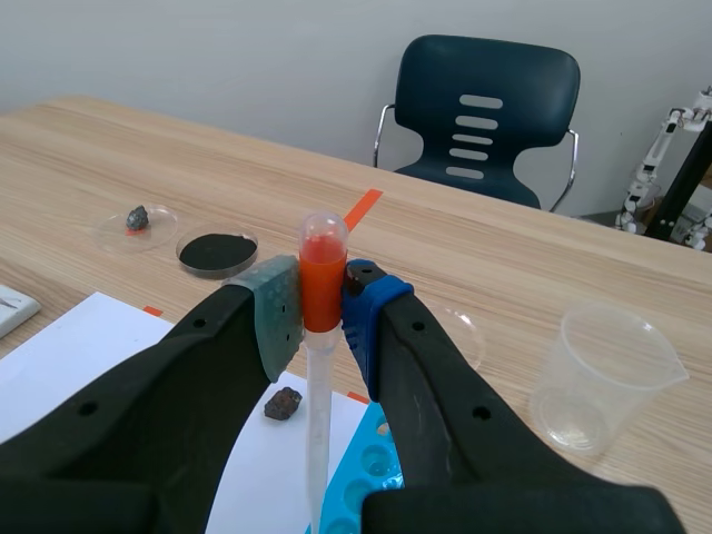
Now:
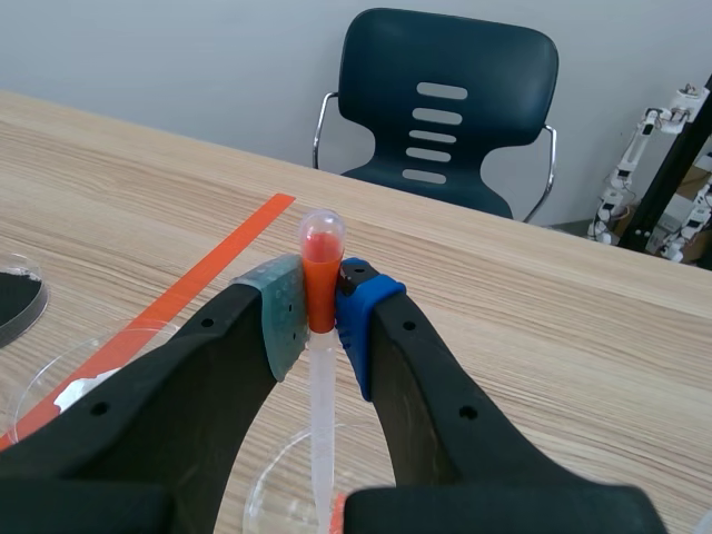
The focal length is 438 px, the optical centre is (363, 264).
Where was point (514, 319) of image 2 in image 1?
[524, 266]
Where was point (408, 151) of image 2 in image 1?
[451, 152]
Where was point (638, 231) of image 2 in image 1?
[662, 221]
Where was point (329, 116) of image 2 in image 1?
[387, 123]
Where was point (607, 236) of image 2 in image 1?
[633, 225]
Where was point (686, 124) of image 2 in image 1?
[708, 122]
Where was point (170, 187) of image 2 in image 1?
[303, 185]
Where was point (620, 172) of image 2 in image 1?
[645, 167]
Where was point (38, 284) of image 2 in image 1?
[250, 241]
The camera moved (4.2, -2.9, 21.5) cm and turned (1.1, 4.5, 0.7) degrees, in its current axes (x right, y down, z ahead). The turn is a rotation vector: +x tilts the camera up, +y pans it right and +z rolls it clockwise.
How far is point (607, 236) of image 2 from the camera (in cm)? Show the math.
Same point in image 1: (633, 225)
Lens distortion: small
Without the rotation = (633, 225) rotated by (-1.1, -4.5, -0.7) degrees = (587, 232)
Disparity in x = 587 - 607 = -20 px
Pixels from centre = 587 - 363 = 224 px
Depth = (focal length * move right - pixels from centre * move ahead) / disparity = (438 * 4.2 - 224 * 21.5) / (-20) = (1839.6 - 4816) / (-20) = -2976.4 / (-20) = 148.8 cm
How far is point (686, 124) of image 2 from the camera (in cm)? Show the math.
Same point in image 1: (708, 122)
Lens distortion: too large to triangulate
Depth by eye ~ 133.0 cm
